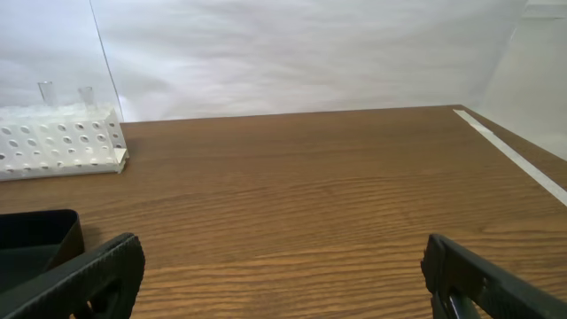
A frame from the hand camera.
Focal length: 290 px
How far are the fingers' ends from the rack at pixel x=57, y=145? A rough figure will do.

44 centimeters

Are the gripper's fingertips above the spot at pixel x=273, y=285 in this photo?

yes

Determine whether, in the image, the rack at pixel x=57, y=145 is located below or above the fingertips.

above

